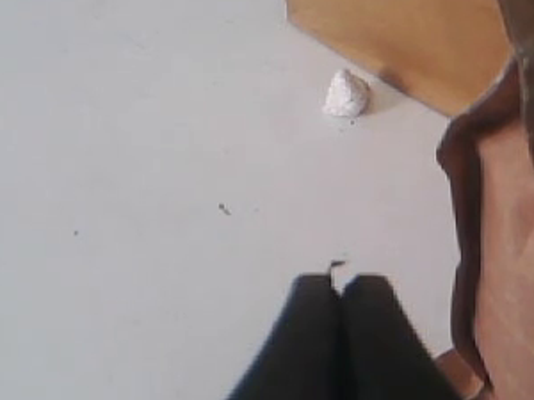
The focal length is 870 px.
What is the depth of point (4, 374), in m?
0.289
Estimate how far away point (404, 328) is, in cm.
9.7
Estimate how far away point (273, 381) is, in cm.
8.7
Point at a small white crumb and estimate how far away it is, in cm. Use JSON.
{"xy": [346, 95], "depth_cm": 35.0}
